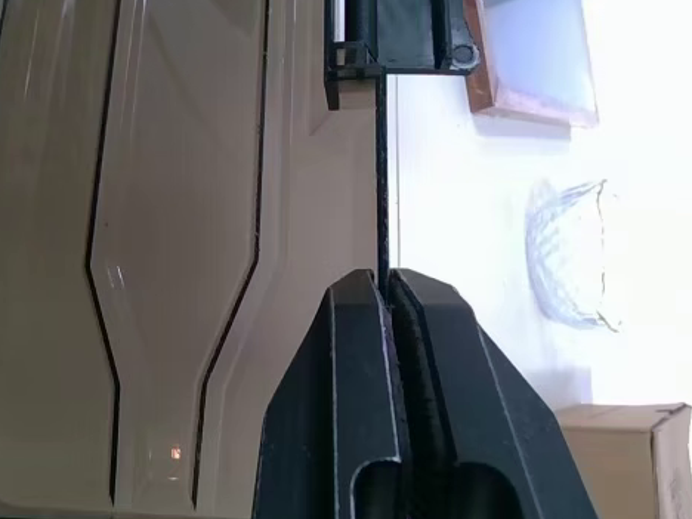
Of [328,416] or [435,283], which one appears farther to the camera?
[435,283]

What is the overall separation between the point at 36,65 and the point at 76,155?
2.8cm

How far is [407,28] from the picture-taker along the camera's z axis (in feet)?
0.381

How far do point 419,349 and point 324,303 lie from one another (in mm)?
16

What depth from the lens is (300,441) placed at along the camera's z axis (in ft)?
0.201

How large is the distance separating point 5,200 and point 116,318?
40 millimetres

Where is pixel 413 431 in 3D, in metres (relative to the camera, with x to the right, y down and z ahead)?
(0.007, 0.019, 0.064)

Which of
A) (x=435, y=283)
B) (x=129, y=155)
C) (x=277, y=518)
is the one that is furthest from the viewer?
(x=129, y=155)

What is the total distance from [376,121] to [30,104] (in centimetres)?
8.8

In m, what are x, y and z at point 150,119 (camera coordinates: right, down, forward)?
(-0.051, -0.037, 0.147)

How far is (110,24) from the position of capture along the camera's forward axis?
15.0 centimetres

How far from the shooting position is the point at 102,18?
0.149m

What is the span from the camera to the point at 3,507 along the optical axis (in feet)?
0.388

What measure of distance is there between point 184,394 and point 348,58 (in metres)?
0.082

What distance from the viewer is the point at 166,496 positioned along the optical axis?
0.413 ft

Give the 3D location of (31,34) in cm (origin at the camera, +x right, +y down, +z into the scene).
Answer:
(-8.2, -5.9, 14.4)

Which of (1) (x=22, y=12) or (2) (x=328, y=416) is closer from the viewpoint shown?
(2) (x=328, y=416)

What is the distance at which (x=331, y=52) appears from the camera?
4.40 inches

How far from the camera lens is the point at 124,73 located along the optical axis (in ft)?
0.486

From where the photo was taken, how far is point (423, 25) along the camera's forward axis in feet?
0.385

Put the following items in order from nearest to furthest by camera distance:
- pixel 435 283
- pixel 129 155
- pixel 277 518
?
pixel 277 518
pixel 435 283
pixel 129 155

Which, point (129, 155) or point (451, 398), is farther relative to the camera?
point (129, 155)
